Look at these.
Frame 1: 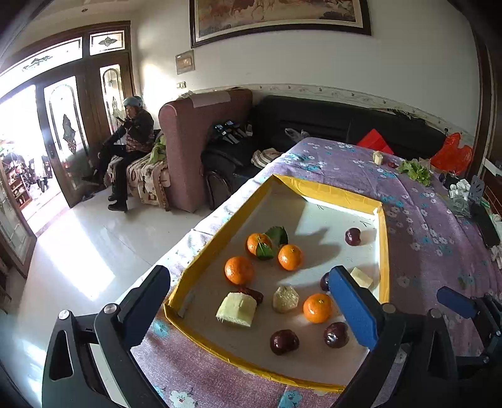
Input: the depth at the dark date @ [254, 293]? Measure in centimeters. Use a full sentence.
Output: The z-distance from the camera to the dark date @ [254, 293] is 21 centimetres.
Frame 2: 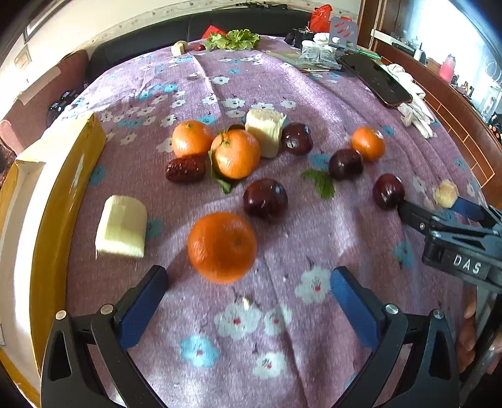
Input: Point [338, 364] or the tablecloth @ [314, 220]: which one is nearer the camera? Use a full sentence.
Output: Of the two, point [338, 364] and the tablecloth @ [314, 220], the one nearest the camera is point [338, 364].
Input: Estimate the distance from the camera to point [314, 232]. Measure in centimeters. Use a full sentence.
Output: The depth of point [314, 232] is 12 centimetres.
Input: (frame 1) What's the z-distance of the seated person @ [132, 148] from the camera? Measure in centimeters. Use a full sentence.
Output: Seen from the camera, the seated person @ [132, 148] lies at a depth of 174 centimetres.
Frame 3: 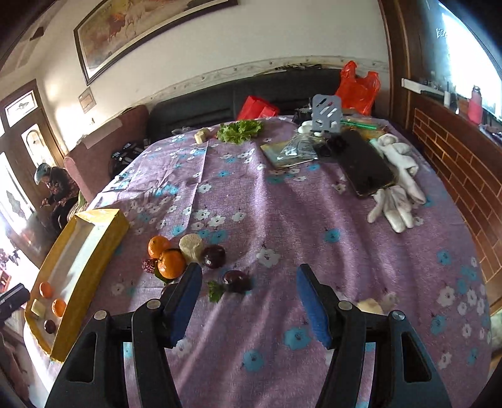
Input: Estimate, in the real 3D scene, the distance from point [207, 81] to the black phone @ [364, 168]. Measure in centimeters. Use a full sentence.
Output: The black phone @ [364, 168] lies at a distance from point [207, 81] of about 162 centimetres.
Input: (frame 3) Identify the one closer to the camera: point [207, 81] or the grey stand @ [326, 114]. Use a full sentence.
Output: Checking point [207, 81] against the grey stand @ [326, 114], the one with less depth is the grey stand @ [326, 114].
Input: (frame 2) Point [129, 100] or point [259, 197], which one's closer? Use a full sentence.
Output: Comparing point [259, 197] with point [129, 100], the nearer to the camera is point [259, 197].
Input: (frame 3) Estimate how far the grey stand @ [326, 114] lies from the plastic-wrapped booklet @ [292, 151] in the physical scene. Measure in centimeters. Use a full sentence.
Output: The actual distance between the plastic-wrapped booklet @ [292, 151] and the grey stand @ [326, 114] is close to 10 centimetres.
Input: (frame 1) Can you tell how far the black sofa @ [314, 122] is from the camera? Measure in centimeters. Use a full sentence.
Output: The camera is separated from the black sofa @ [314, 122] by 137 centimetres.
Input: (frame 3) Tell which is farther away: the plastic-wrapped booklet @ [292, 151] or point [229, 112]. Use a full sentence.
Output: Between the plastic-wrapped booklet @ [292, 151] and point [229, 112], the greater distance from the camera belongs to point [229, 112].
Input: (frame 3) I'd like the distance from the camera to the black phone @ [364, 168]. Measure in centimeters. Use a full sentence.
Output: From where the picture was taken, the black phone @ [364, 168] is about 26 centimetres away.
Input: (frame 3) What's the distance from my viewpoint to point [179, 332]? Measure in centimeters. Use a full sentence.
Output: Point [179, 332] has a depth from the camera of 7 centimetres.
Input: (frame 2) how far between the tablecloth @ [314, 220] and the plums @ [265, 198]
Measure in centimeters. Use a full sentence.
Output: As the crow flies, the tablecloth @ [314, 220] to the plums @ [265, 198] is 4 centimetres.
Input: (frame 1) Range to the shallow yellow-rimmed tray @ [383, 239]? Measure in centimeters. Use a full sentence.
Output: By my estimate, the shallow yellow-rimmed tray @ [383, 239] is 24 centimetres from the camera.
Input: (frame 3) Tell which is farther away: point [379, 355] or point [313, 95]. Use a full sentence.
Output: Ranking point [379, 355] and point [313, 95] by depth, the farther comes out as point [313, 95].
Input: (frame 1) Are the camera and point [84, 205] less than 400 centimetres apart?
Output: yep
